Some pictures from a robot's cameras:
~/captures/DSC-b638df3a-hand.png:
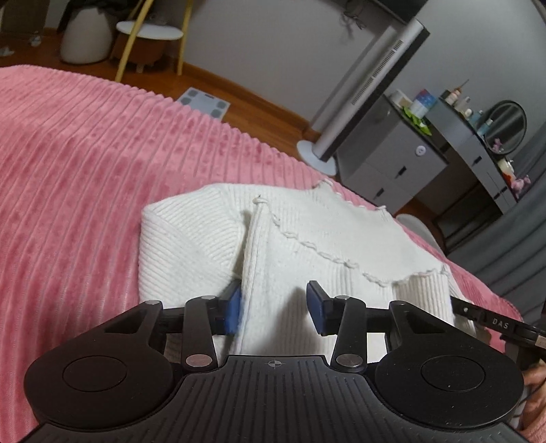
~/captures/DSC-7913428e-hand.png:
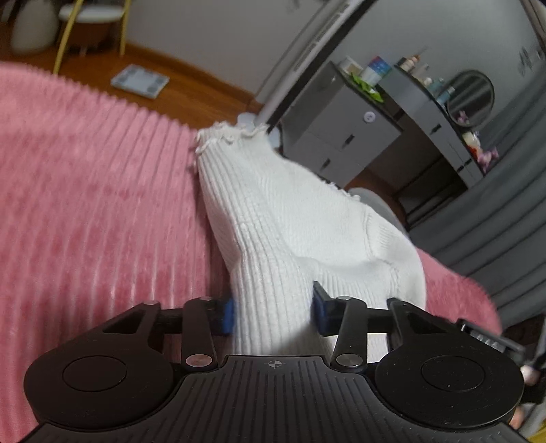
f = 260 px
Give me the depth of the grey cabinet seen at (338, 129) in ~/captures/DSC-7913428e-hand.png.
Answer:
~1.090 meters
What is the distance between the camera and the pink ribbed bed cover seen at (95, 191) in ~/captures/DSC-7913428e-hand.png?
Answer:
~0.143 meters
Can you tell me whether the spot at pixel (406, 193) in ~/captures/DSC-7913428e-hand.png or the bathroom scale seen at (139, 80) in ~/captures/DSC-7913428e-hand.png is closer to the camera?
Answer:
the bathroom scale seen at (139, 80) in ~/captures/DSC-7913428e-hand.png
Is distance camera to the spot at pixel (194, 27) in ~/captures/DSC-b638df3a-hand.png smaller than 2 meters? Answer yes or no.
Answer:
yes
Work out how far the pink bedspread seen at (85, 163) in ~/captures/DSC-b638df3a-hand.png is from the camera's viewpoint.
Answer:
~0.146 meters
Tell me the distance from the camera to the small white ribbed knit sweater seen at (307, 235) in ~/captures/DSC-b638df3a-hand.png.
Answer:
~0.186 meters
